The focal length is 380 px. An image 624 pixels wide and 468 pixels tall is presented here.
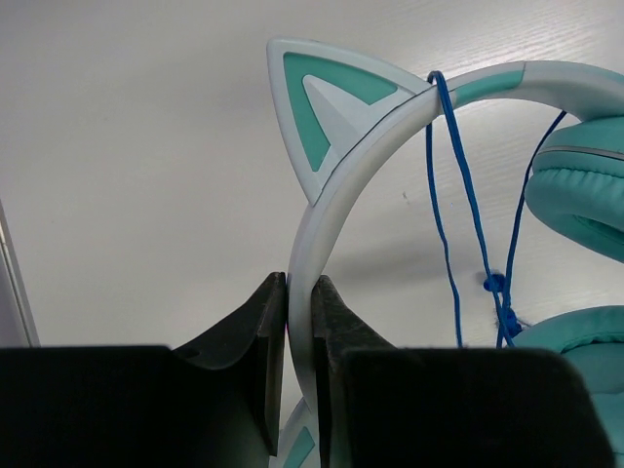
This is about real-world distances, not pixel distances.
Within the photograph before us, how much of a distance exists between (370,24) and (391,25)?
19mm

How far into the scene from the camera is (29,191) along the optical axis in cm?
41.9

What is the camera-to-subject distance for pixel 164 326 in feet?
1.295

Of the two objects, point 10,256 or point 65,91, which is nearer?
point 65,91

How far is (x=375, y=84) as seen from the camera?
121 millimetres

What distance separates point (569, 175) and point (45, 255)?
484mm

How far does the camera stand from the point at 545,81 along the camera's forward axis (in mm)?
122

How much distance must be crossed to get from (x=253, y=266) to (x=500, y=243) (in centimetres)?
22.6

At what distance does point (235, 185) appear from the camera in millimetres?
372

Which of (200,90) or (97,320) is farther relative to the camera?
(97,320)

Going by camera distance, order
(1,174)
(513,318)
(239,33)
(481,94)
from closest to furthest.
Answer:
(481,94) → (513,318) → (239,33) → (1,174)

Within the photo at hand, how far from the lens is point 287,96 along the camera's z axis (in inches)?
4.75

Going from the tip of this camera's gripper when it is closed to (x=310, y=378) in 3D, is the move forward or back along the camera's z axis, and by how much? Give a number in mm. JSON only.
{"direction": "back", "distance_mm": 21}

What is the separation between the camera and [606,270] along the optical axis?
31.4cm

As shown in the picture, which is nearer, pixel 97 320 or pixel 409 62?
pixel 409 62

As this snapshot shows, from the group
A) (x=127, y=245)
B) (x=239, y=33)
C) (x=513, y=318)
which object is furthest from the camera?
(x=127, y=245)

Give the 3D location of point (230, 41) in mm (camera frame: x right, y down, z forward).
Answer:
(-82, -192, 366)

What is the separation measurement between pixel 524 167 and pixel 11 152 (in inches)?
20.76

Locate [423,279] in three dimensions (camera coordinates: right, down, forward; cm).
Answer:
(9.8, 3.6, 34.3)

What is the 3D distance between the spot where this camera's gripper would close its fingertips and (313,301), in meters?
0.030

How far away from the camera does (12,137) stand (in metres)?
0.419

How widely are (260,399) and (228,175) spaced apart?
0.316 m

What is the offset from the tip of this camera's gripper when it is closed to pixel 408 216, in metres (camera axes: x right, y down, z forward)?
(0.089, -0.036, 0.193)

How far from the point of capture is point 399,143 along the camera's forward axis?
12.4 centimetres

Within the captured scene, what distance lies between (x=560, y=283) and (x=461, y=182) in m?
0.119

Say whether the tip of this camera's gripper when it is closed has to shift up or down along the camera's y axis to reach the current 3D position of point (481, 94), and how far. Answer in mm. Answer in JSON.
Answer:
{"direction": "up", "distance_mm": 63}

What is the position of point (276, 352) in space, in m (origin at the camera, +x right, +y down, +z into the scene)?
(-0.011, 0.032, 0.110)
